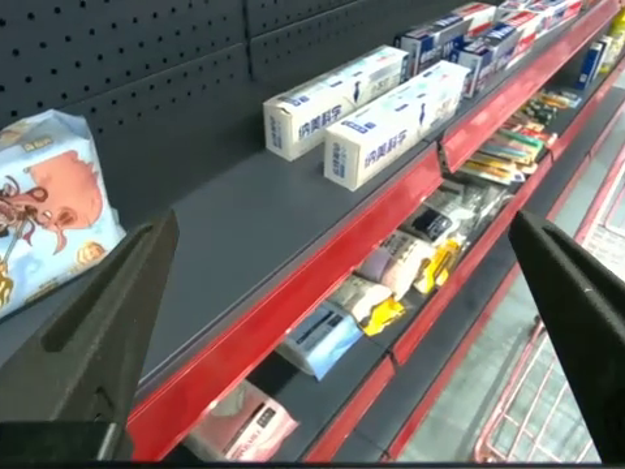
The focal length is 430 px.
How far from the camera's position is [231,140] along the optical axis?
0.491 metres

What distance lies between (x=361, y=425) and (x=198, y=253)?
0.847 meters

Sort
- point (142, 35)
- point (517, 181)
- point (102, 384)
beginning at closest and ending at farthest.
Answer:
point (102, 384), point (142, 35), point (517, 181)

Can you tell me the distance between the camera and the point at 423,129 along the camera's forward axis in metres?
0.460

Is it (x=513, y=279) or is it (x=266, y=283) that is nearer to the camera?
(x=266, y=283)

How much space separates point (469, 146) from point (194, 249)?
1.162ft

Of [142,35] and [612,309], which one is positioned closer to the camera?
[612,309]

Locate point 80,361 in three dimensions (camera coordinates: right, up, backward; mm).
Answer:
(-42, -23, -78)

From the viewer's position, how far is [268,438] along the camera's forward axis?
2.026 feet

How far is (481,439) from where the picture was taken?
3.340 feet

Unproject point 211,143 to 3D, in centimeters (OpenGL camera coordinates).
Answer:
(-11.5, 10.2, -48.7)

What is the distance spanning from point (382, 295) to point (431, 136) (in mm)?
392

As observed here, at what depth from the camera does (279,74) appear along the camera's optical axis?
65.2 centimetres

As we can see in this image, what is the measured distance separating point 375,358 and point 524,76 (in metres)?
0.506

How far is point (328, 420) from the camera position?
0.671m

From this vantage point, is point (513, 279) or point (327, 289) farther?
point (513, 279)

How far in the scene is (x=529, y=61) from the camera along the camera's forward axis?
2.107ft

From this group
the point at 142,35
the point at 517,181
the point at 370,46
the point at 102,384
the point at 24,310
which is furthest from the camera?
the point at 517,181

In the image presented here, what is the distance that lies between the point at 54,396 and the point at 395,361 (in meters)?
0.751

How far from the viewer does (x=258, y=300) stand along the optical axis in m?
0.312

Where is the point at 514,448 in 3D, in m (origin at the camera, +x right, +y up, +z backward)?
(0.475, -0.504, -0.997)

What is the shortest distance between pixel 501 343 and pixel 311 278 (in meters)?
1.199

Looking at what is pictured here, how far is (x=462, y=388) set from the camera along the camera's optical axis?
4.031ft
